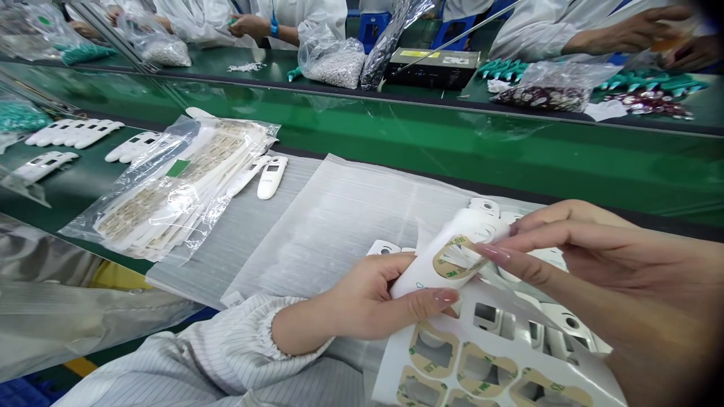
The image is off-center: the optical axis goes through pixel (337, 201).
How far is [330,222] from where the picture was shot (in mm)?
300

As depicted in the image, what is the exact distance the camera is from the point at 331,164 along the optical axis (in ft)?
1.152

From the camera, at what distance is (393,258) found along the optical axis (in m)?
0.149

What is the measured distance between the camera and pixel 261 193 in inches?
13.34

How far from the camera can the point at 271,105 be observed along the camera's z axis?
1.163 m

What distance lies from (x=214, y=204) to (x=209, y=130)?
0.256 m

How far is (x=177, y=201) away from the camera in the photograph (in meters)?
0.327

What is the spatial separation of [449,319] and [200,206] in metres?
0.405

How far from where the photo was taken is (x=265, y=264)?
0.875 ft

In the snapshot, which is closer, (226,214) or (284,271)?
(284,271)

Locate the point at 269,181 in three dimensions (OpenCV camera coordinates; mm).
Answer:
(-133, -51, 345)

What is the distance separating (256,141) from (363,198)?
29.4cm

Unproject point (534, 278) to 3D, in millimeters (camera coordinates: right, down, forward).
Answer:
(110, 57, 98)

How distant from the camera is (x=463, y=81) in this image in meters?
0.479

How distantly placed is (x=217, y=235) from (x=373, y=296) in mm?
291

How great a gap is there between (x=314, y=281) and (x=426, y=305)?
0.170 m

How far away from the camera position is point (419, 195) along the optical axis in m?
0.313

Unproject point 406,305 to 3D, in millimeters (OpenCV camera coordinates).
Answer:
(47, 95, 120)

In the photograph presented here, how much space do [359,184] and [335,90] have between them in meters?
0.463
